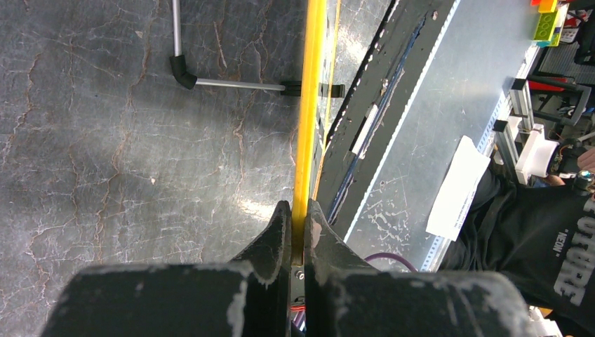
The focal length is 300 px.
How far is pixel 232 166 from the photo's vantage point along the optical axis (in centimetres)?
28.2

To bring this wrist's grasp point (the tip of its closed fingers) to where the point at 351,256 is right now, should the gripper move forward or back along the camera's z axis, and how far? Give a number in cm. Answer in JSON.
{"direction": "back", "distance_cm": 6.6}

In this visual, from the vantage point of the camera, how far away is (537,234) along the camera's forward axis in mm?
920

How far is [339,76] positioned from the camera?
339mm

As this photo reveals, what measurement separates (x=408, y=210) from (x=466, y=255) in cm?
52.1

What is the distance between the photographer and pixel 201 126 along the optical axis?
0.25m

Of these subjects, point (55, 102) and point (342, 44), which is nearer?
point (55, 102)

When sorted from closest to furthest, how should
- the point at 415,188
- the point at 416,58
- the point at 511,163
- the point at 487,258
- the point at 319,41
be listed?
1. the point at 319,41
2. the point at 416,58
3. the point at 415,188
4. the point at 511,163
5. the point at 487,258

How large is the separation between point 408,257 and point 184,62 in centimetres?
55.6

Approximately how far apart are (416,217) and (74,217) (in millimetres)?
536

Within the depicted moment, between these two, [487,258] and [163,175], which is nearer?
[163,175]

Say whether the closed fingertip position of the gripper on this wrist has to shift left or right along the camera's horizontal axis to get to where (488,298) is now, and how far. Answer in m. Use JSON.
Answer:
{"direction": "right", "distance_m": 0.022}

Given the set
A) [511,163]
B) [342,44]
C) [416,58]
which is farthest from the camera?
[511,163]

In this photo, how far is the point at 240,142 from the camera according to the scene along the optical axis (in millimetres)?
280

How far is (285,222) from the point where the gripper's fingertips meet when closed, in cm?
3.6

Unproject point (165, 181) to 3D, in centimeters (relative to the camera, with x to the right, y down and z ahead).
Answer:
(-11.0, 1.0, 24.5)

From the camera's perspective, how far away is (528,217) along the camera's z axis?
3.130 ft

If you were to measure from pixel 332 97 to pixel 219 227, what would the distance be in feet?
0.59

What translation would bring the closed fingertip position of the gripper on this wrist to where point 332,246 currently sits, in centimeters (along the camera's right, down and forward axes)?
(1.1, 0.4, -5.9)

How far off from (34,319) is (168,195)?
0.12 meters

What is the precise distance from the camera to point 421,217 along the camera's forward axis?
1.970 feet

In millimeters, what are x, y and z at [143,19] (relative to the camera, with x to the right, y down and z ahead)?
(-106, -101, 202)

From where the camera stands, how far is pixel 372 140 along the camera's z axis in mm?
411

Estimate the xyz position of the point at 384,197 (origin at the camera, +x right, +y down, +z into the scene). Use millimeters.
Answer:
(131, 45, 480)

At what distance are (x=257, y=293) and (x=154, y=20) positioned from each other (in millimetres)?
224

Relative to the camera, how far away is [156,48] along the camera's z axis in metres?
0.21

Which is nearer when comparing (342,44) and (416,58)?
(342,44)
